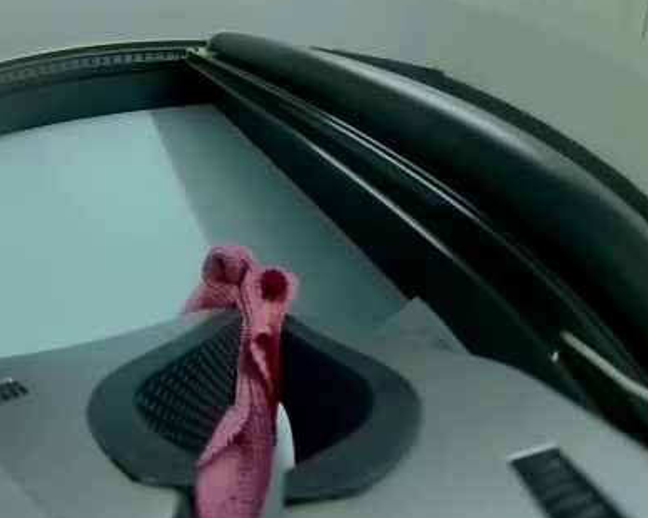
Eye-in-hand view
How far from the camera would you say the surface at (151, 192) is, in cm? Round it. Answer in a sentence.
Seen from the camera, the surface at (151, 192) lies at a depth of 17 centimeters.

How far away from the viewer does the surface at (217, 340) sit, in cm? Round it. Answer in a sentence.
The surface at (217, 340) lies at roughly 9 centimeters from the camera.

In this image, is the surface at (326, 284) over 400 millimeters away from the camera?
no

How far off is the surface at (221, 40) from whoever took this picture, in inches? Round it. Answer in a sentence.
The range from the camera to the surface at (221, 40) is 9 inches.

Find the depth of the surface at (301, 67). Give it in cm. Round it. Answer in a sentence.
Relative to the camera, the surface at (301, 67) sits at a depth of 17 centimeters.

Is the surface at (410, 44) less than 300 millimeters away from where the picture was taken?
no

